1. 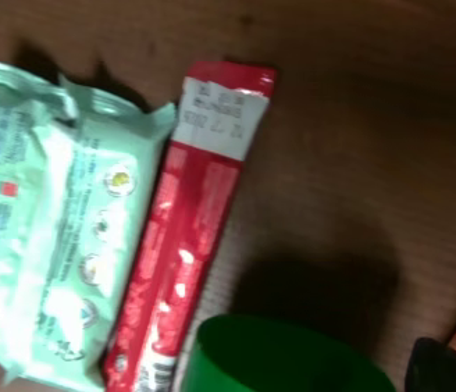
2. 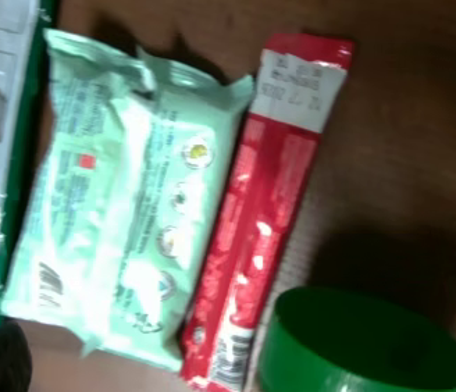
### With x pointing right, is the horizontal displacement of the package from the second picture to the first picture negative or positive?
Negative

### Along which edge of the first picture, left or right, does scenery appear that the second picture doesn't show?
Right

